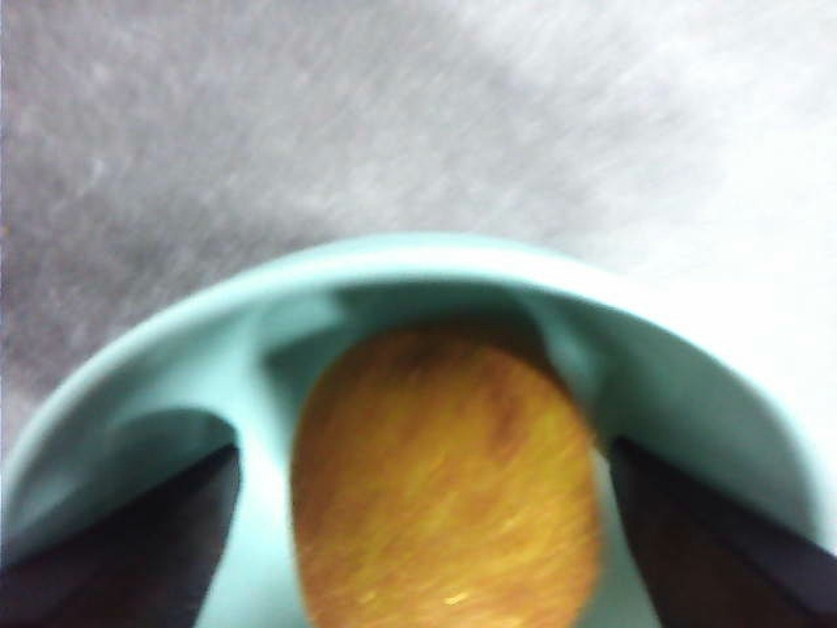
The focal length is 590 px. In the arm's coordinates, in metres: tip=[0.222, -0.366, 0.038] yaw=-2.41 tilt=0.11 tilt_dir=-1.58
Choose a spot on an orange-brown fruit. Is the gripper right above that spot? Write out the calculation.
Orange-brown fruit: at (445, 486)
Spot straight below the gripper: (433, 457)
Offset right in the image ≈ -0.001 m
Offset up in the image ≈ 0.012 m (measured parallel to the ground, though from here the point appears below the landing spot)
Image right, in the arm's axes = (cos(yaw), sin(yaw)) = (cos(-2.41), sin(-2.41)) = (-0.744, -0.668)
Image up, in the arm's axes = (-sin(yaw), cos(yaw)) = (0.668, -0.744)
Move = offset right * image right + offset up * image up = -0.001 * (-0.744, -0.668) + 0.012 * (0.668, -0.744) = (0.009, -0.008) m
Goal = tip + move = (0.222, -0.366) + (0.009, -0.008) = (0.231, -0.374) m
Distance to move = sqrt(0.009^2 + (-0.008)^2) = 0.012 m
Lined up (within 0.02 m)? 0.012 < 0.02, so yes
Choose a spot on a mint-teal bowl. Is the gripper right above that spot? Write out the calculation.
Mint-teal bowl: at (394, 268)
Spot straight below the gripper: (433, 457)
Offset right in the image ≈ -0.008 m
Offset up in the image ≈ 0.048 m
Image right, in the arm's axes = (cos(yaw), sin(yaw)) = (cos(-2.41), sin(-2.41)) = (-0.744, -0.668)
Image up, in the arm's axes = (-sin(yaw), cos(yaw)) = (0.668, -0.744)
Move = offset right * image right + offset up * image up = -0.008 * (-0.744, -0.668) + 0.048 * (0.668, -0.744) = (0.038, -0.030) m
Goal = tip + move = (0.222, -0.366) + (0.038, -0.030) = (0.260, -0.396) m
Distance to move = sqrt(0.038^2 + (-0.030)^2) = 0.048 m
Lined up (within 0.02 m)? 0.048 >= 0.02, so no
